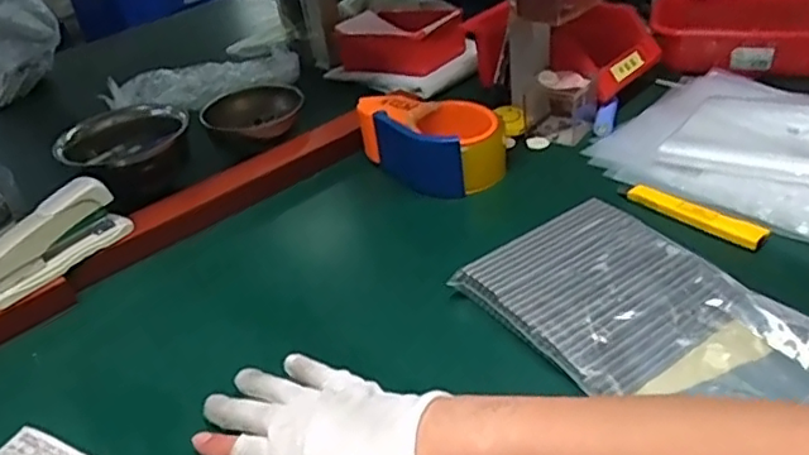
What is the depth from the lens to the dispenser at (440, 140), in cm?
68.3
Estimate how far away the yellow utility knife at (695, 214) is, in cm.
57.8
